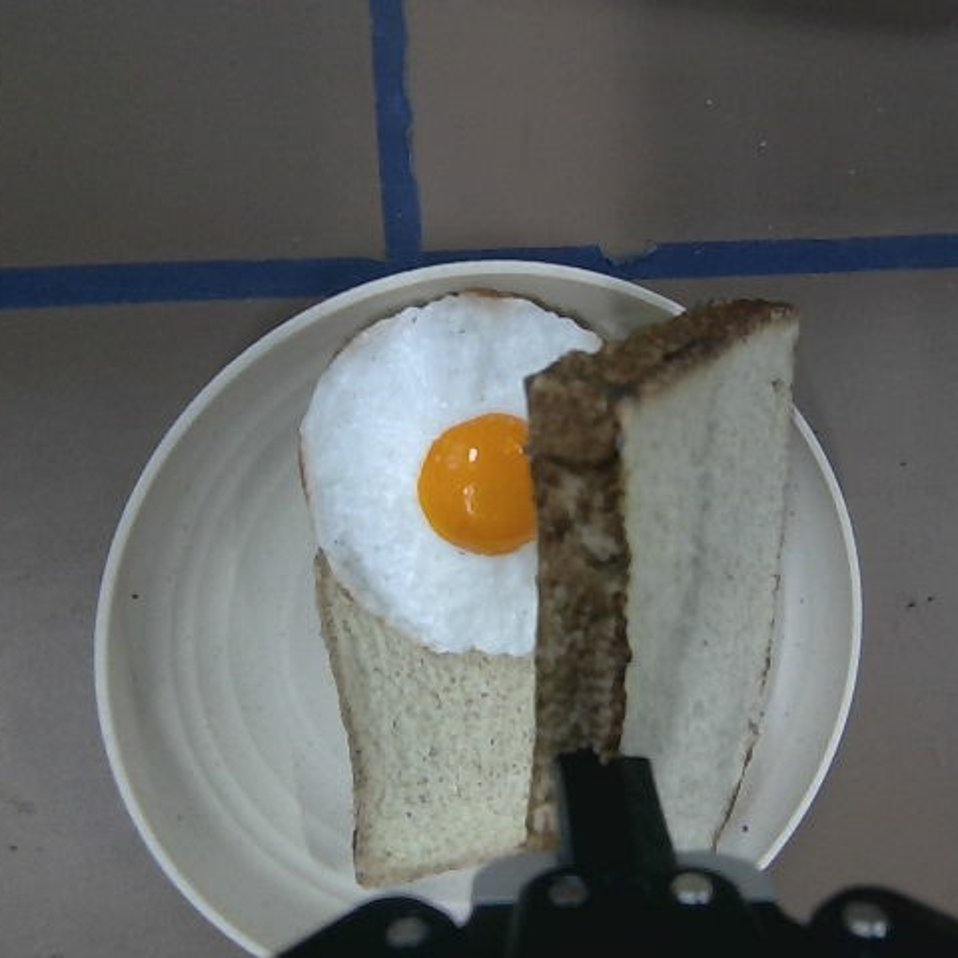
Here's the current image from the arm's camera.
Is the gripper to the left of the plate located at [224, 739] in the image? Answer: no
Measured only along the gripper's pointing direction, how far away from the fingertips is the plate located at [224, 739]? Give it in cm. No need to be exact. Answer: 8
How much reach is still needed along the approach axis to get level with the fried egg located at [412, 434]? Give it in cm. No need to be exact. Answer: 7
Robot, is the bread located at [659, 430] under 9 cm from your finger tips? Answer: yes
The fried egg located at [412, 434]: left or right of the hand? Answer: left
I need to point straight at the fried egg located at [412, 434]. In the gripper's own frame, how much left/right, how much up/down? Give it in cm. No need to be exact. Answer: 4 to the left; 6 up
